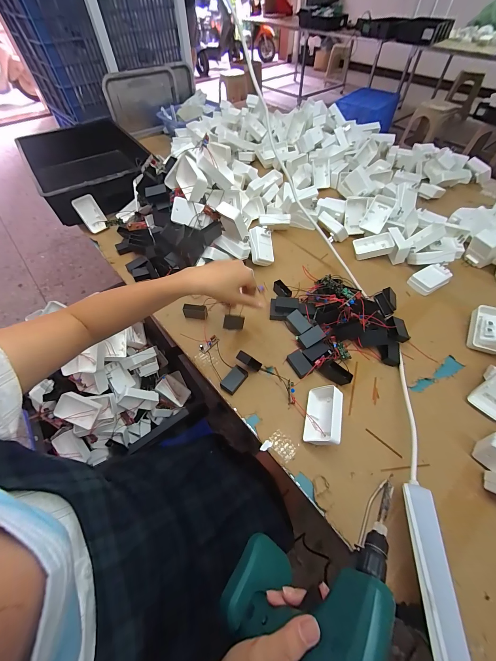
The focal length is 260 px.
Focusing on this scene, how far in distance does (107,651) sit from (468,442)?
51.9 centimetres

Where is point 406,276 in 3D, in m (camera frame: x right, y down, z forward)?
(0.390, -0.134, 0.630)

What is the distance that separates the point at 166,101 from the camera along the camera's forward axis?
113.2 cm

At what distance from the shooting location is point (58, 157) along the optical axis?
0.98m

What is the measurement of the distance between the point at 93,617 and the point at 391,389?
481 mm

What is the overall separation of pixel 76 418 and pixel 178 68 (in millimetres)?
1397

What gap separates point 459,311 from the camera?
22.31 inches

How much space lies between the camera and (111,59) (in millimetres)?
1068

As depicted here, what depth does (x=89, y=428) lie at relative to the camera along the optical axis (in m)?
0.59

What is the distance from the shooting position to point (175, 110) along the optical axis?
1.09m

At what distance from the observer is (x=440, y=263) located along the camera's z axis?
0.61 m

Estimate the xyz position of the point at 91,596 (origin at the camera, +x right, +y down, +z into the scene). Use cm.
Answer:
(-12.8, 21.9, 21.0)

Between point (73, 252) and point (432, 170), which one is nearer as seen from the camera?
point (432, 170)

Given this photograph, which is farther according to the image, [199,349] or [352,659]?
[199,349]

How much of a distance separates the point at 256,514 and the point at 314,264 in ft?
1.87

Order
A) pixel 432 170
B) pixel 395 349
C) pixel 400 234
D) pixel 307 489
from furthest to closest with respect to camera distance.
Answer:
pixel 432 170, pixel 400 234, pixel 395 349, pixel 307 489

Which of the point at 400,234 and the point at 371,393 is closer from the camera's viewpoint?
the point at 371,393

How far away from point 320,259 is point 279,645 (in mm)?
664

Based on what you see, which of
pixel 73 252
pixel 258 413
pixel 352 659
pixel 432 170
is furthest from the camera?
pixel 73 252

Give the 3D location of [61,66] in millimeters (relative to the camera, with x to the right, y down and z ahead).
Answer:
(-738, -1048, 1012)

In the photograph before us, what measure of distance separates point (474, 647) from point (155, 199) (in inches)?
34.21

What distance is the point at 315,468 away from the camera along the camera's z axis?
0.40 meters

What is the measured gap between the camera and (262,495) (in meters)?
0.49
